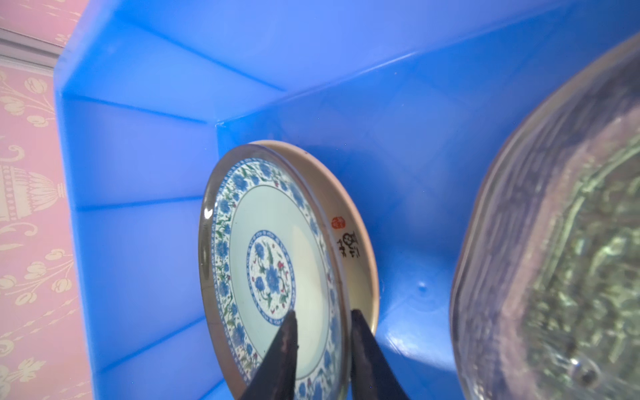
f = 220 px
Getting the bright blue plastic bin at (x=138, y=138) to the round blue-patterned plate at (x=271, y=263) means moving it which way on screen, right or left?
Answer:
right
Is 4.6 inches forward too short, in the sense that the gripper's fingertips would stop short of the round blue-patterned plate at (x=271, y=263)? (yes/no)
Answer:
no
Judging by the image, which way, down or up, should the bright blue plastic bin at (x=138, y=138) go to reach the round blue-patterned plate at (x=271, y=263)?
Answer:
down
